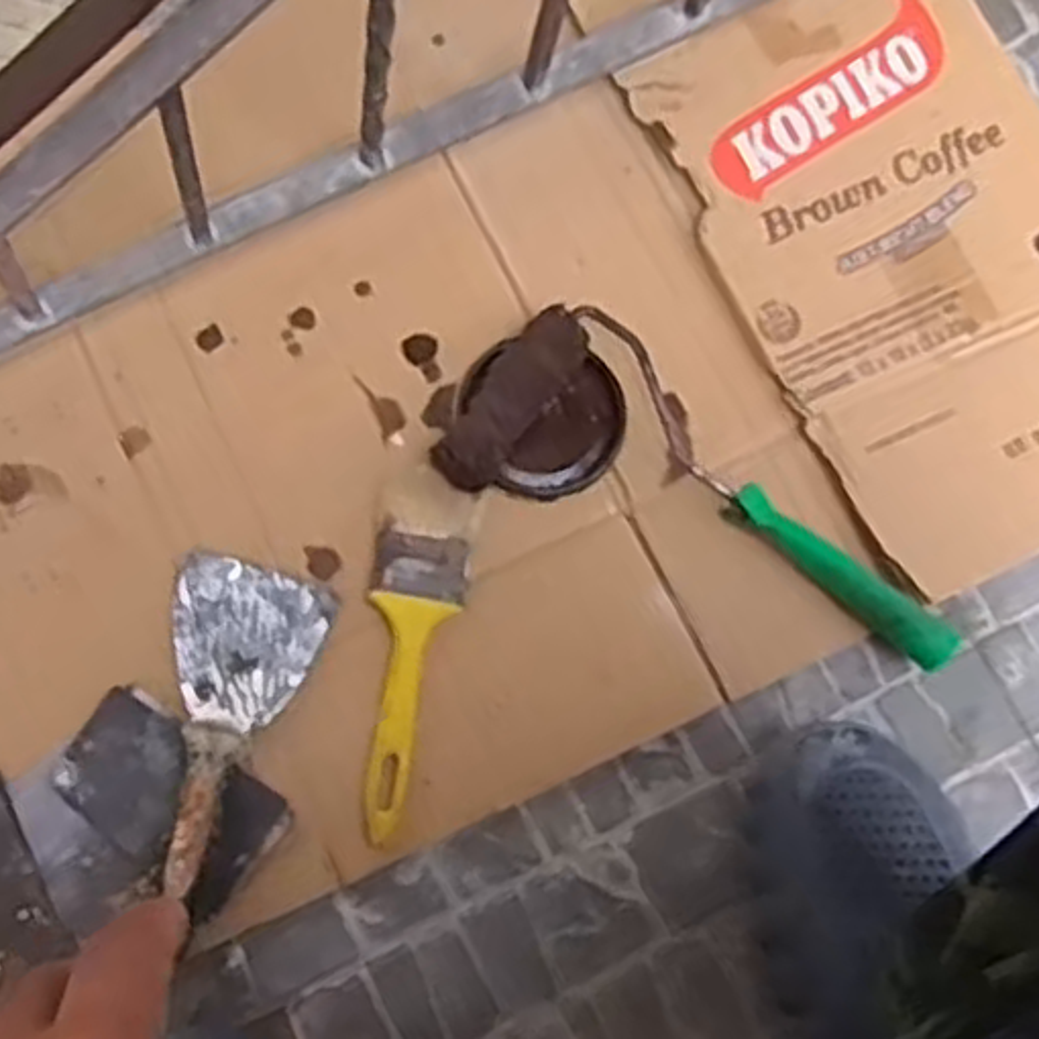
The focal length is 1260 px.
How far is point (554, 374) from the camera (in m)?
0.673
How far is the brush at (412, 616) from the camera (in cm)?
67.2
